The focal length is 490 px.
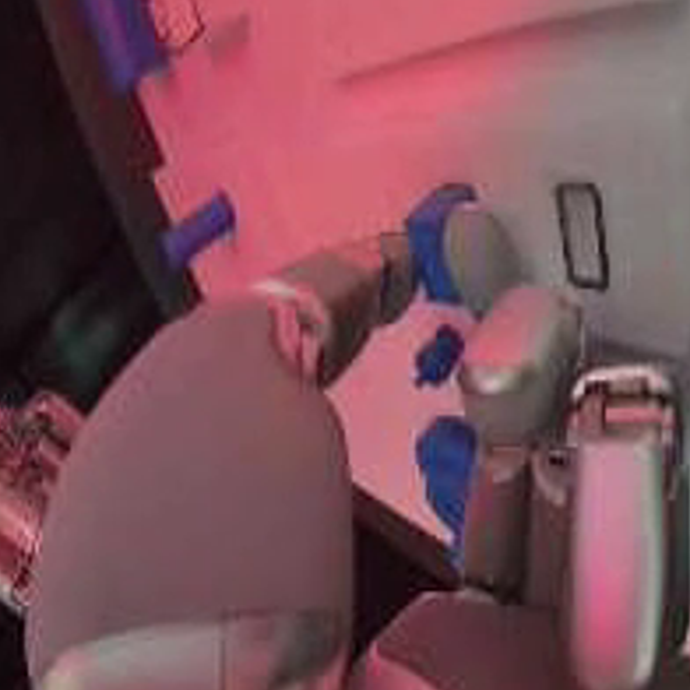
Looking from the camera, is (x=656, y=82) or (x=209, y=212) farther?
(x=209, y=212)

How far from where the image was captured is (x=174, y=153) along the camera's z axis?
0.299 m

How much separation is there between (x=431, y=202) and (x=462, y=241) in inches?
0.56

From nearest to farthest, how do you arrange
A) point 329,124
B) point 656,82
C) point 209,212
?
point 656,82 → point 329,124 → point 209,212

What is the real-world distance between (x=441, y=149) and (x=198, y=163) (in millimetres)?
190

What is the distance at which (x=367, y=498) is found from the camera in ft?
1.251

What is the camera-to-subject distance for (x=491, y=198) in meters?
0.122

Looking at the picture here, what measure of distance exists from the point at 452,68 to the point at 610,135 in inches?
1.81

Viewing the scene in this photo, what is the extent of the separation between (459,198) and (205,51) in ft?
0.504

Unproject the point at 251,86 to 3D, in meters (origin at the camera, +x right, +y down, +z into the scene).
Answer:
(-0.042, -0.087, 0.192)

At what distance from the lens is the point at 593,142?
9.2cm

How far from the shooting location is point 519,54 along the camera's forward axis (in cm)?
9.8

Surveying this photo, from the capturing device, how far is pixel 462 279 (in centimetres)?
12.0

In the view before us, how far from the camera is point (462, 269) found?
0.119 meters

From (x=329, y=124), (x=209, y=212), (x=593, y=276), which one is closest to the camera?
(x=593, y=276)

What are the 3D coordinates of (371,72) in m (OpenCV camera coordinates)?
(0.006, -0.067, 0.137)

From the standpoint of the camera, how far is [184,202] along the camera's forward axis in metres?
0.314

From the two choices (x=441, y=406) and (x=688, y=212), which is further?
(x=441, y=406)

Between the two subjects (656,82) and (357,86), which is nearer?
(656,82)

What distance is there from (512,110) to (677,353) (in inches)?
2.55

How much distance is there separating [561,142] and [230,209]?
7.24 inches

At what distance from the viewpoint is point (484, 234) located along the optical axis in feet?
0.384

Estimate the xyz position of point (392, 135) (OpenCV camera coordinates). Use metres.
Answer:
(0.014, -0.052, 0.141)
